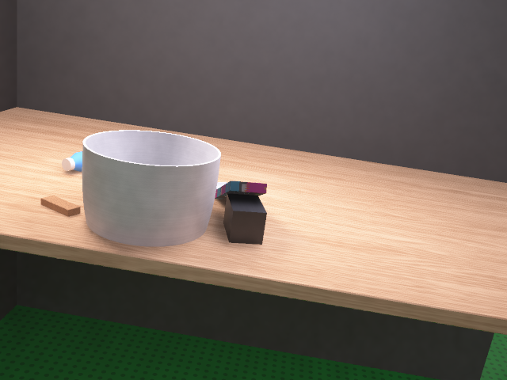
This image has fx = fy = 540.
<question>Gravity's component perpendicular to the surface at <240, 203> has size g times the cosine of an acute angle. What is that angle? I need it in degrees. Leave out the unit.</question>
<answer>0</answer>
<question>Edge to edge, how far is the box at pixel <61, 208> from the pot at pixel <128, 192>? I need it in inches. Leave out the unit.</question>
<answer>0.5</answer>
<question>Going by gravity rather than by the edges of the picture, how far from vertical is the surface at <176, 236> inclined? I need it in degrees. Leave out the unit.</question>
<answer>10</answer>
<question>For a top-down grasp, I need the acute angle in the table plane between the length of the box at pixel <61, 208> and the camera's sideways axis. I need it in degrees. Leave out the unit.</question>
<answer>33</answer>
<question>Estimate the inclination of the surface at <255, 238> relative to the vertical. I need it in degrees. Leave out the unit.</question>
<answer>0</answer>
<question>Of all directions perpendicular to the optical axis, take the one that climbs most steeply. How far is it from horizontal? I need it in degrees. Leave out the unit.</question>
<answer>72</answer>
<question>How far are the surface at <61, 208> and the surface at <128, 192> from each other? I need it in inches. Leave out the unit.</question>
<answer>8.2</answer>
